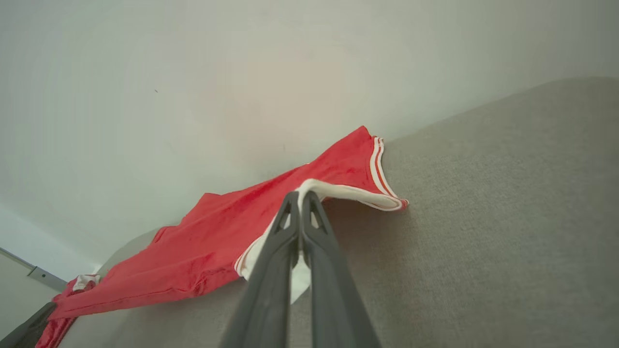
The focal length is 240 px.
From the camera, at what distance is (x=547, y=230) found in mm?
172

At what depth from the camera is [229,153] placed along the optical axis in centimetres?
60.5

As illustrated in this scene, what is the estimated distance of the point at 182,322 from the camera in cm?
28.1

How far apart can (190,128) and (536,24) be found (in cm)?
71.5

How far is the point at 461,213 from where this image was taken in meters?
0.215

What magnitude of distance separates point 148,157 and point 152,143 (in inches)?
2.18

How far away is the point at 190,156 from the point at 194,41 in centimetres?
27.4

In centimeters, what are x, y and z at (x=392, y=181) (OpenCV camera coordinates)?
(10.2, -1.4, 29.0)

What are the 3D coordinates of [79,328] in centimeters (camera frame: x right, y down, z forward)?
(-41.4, 24.5, 40.0)

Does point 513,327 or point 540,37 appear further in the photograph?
point 540,37

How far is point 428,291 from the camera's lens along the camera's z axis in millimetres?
181

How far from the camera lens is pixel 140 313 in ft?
1.092

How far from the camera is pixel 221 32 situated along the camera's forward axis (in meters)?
0.441

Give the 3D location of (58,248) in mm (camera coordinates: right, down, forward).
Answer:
(-1117, 248, 999)

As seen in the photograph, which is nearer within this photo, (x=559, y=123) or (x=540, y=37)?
(x=559, y=123)

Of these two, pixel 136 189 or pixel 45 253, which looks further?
pixel 45 253

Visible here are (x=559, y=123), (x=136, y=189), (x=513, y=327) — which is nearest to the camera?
(x=513, y=327)

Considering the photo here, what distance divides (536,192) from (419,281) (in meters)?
0.129

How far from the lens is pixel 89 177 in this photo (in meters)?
0.711

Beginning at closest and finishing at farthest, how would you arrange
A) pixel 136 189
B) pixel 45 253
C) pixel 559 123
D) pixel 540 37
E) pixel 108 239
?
pixel 559 123 → pixel 540 37 → pixel 136 189 → pixel 108 239 → pixel 45 253

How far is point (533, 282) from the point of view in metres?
0.154

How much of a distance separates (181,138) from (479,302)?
2.141 ft

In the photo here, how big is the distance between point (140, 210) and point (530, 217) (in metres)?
0.950
